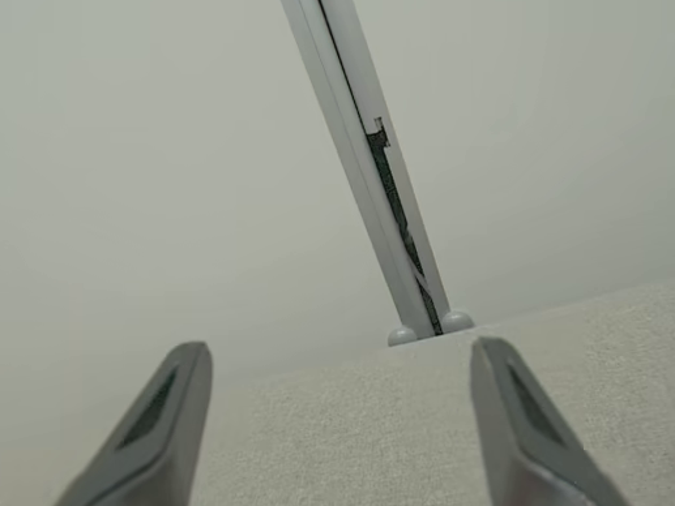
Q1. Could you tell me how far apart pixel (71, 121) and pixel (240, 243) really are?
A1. Somewhere around 249 mm.

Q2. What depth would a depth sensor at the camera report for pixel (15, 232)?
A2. Around 833 mm.

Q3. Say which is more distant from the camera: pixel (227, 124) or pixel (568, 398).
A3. Pixel (227, 124) is further away.

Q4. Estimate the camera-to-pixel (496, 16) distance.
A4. Its depth is about 652 mm.

